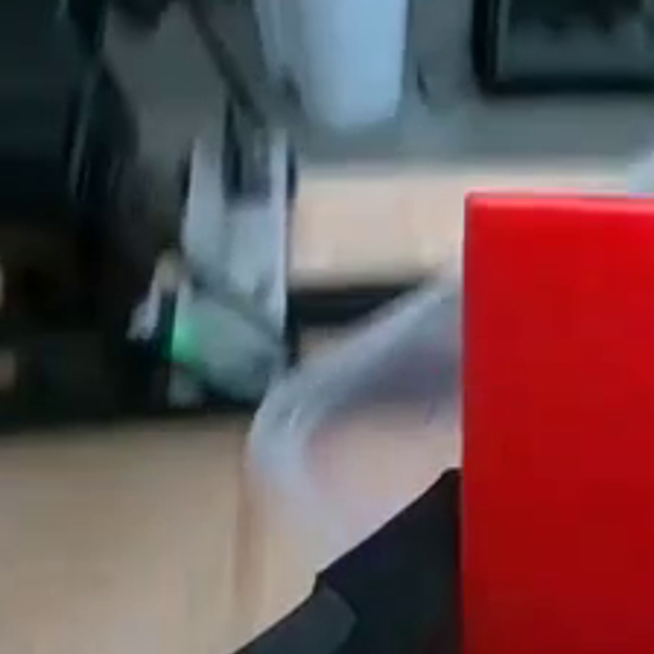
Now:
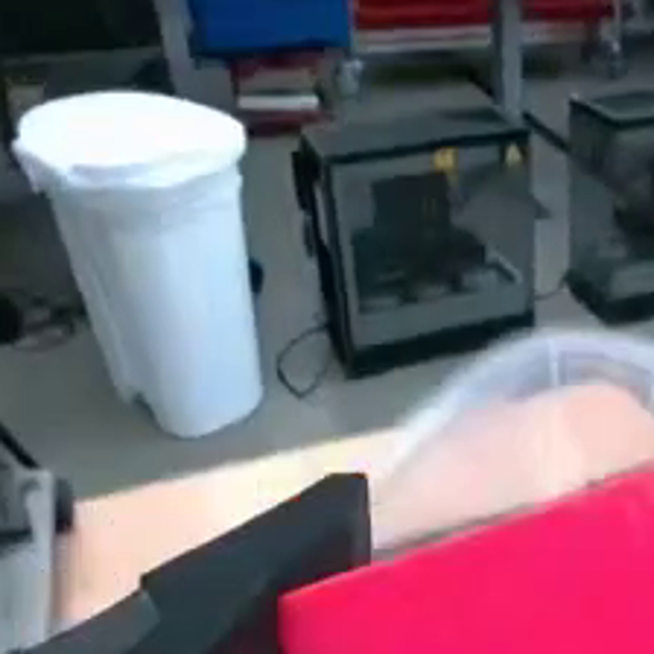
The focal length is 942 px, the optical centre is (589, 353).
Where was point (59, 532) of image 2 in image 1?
[289, 196]
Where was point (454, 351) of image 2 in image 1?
[588, 96]
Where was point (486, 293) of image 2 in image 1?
[633, 43]
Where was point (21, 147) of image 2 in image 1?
out of view
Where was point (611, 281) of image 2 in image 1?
out of view
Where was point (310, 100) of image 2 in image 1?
out of view
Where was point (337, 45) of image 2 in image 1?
out of view
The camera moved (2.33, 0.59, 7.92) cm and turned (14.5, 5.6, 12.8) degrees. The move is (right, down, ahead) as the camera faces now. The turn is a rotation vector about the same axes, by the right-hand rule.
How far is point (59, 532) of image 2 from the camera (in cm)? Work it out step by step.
In image 1: (289, 196)
Lens distortion: small
Corrected for the turn = (289, 196) rotated by (-14.5, -5.6, -12.8) degrees = (183, 516)
Disparity in x = 183 - 59 = 124 px
Pixels from centre = 183 - 589 = -406 px
Depth = (focal length * move right - pixels from centre * move ahead) / disparity = (942 * 2.33 - (-406) * 7.92) / 124 = (2194.86 - (-3215.52)) / 124 = 5410.38 / 124 = 43.6 cm
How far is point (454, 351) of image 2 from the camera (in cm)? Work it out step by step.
In image 1: (588, 96)
Lens distortion: small
Corrected for the turn = (588, 96) rotated by (-14.5, -5.6, -12.8) degrees = (468, 354)
Disparity in x = 468 - 454 = 14 px
Pixels from centre = 468 - 589 = -121 px
Depth = (focal length * move right - pixels from centre * move ahead) / disparity = (942 * 2.33 - (-121) * 7.92) / 14 = (2194.86 - (-958.32)) / 14 = 3153.18 / 14 = 225.2 cm
